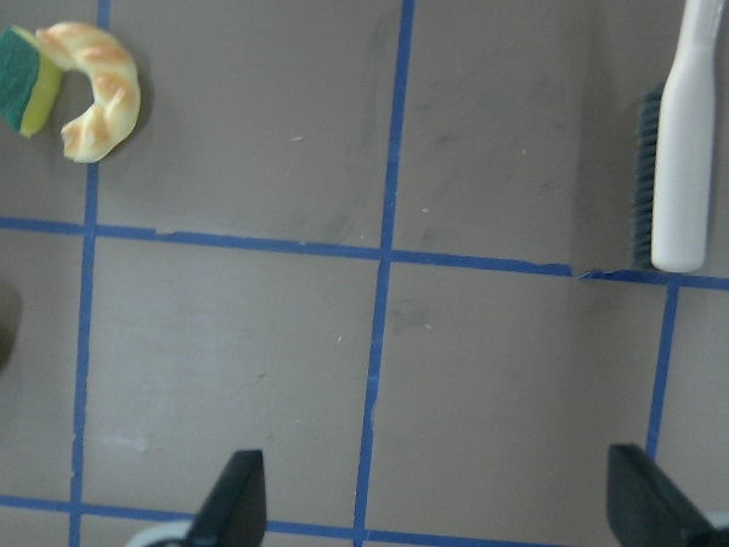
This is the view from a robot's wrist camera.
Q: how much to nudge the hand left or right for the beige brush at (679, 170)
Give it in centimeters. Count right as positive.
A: 19.0
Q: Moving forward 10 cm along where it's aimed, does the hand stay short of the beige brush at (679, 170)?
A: Yep
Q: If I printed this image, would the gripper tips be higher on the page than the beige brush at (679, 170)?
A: Nope
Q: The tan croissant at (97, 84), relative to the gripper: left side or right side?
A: left
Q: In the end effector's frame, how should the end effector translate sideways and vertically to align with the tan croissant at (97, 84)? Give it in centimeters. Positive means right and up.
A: [-24.0, 16.1]
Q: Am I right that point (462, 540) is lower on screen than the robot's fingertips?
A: Yep
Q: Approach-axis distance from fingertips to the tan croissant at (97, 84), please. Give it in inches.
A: 11.3
